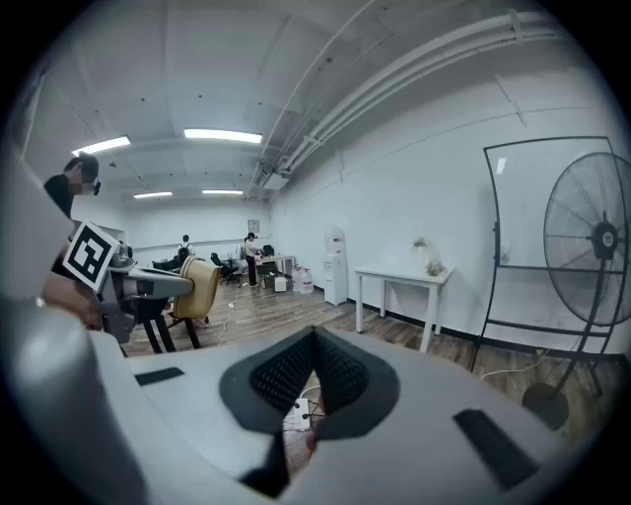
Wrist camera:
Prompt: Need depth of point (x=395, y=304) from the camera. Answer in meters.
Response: about 1.77 m

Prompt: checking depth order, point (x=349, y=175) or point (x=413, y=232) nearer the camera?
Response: point (x=413, y=232)

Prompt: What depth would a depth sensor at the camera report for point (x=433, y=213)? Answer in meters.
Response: about 1.33 m

